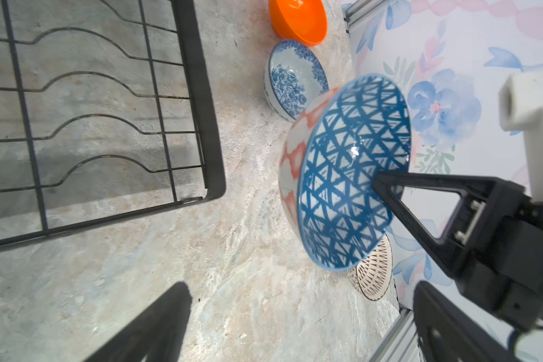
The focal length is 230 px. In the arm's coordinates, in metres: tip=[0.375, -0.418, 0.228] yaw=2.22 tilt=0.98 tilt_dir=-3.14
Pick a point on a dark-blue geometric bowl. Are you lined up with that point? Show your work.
Dark-blue geometric bowl: pixel (348, 171)
Spot straight below the gripper: (167, 255)
Offset right in the image: about 0.090 m
Offset up in the image: about 0.069 m
Image right, in the arm's axes = (cos(yaw), sin(yaw)) = (cos(2.22), sin(2.22)) = (-0.605, 0.797)
Image up, in the arm's axes = (-sin(yaw), cos(yaw)) = (-0.797, -0.605)
Move = offset right * image right + offset up * image up = 0.090 * (-0.605, 0.797) + 0.069 * (-0.797, -0.605) = (-0.109, 0.030) m
Target = tip + move = (0.375, -0.418) + (-0.109, 0.030) = (0.266, -0.388) m
Distance to move = sqrt((-0.109)^2 + 0.030^2) = 0.113 m
Lined up (within 0.02 m)? 0.113 >= 0.02, so no
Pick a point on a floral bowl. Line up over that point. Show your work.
Floral bowl: pixel (293, 80)
Spot straight below the gripper: (167, 255)
Offset right in the image: about 0.150 m
Offset up in the image: about 0.249 m
Image right, in the arm's axes = (cos(yaw), sin(yaw)) = (cos(2.22), sin(2.22)) = (-0.605, 0.797)
Image up, in the arm's axes = (-sin(yaw), cos(yaw)) = (-0.797, -0.605)
Move = offset right * image right + offset up * image up = 0.150 * (-0.605, 0.797) + 0.249 * (-0.797, -0.605) = (-0.289, -0.031) m
Target = tip + move = (0.375, -0.418) + (-0.289, -0.031) = (0.086, -0.449) m
Distance to move = sqrt((-0.289)^2 + (-0.031)^2) = 0.291 m
Lined up to begin with (within 0.02 m)? 0.291 >= 0.02, so no
